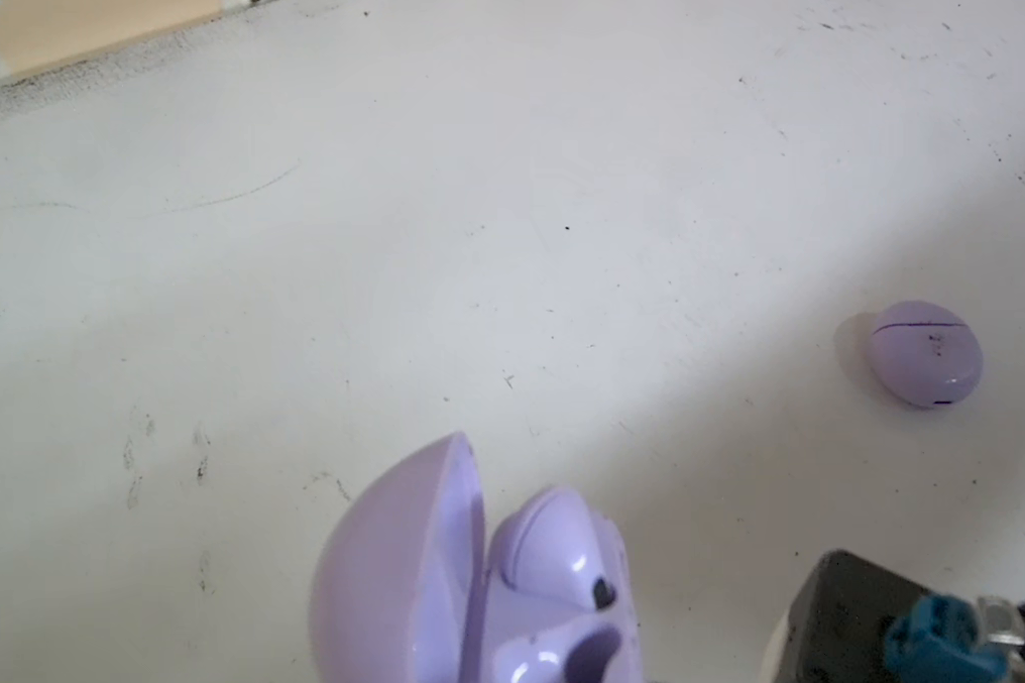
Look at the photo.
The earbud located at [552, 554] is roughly 1.4 centimeters across.
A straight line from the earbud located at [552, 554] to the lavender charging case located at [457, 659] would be 1.8 centimeters long.
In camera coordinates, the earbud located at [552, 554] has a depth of 9.2 centimeters.
